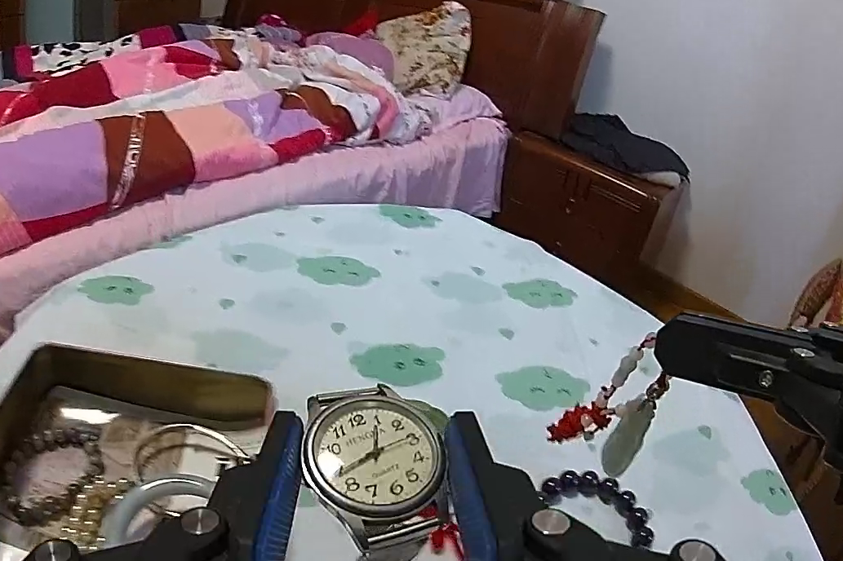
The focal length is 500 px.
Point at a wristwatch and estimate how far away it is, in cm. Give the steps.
Location: (372, 457)
Endpoints: (322, 504), (438, 434)
Span in the image = sqrt((438 - 322)**2 + (504 - 434)**2) = 135 px
Real span ~ 3.1 cm
Depth = focal length * real span / span in the image = 500 * 3.1 / 135 = 11.5 cm
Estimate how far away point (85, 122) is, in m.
0.781
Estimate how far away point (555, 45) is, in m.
1.408
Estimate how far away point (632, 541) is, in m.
0.237
